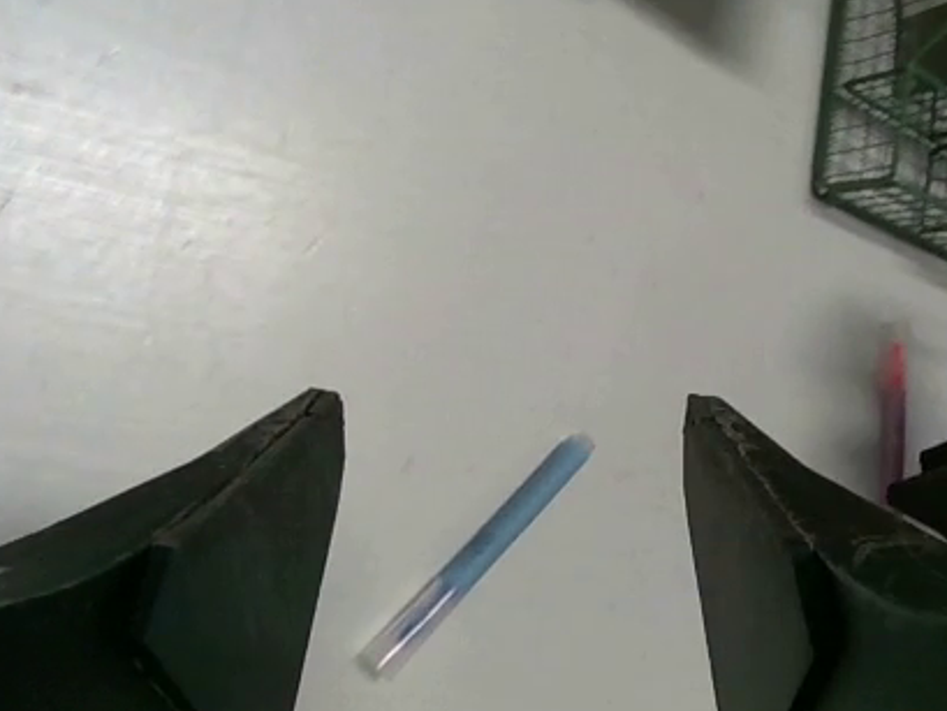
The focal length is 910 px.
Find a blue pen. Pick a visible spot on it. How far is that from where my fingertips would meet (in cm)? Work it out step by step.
Where the fingertips would meet: at (510, 412), depth: about 14.9 cm
Blue pen: at (392, 647), depth: about 32.0 cm
Forward = object depth - fingertip depth = 32.0 - 14.9 = 17.1 cm
Right of the fingertips: about -4.8 cm
Down from the fingertips: about 10.2 cm
Straight-line distance = sqrt(forward^2 + right^2 + down^2) = sqrt(17.1^2 + (-4.8)^2 + 10.2^2) = 20.5 cm
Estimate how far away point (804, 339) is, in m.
0.462
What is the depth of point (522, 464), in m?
0.359
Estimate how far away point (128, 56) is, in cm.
28.1
